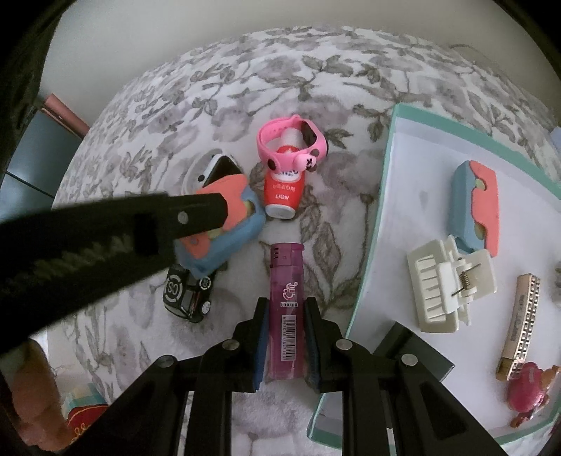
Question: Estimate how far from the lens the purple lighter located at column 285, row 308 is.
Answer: Roughly 0.117 metres

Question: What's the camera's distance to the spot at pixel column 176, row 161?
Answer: Roughly 0.205 metres

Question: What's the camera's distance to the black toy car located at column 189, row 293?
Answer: Roughly 0.136 metres

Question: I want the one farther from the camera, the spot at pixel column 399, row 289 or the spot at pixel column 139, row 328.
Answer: The spot at pixel column 139, row 328

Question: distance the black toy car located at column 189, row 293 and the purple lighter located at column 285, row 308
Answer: Roughly 0.068 metres

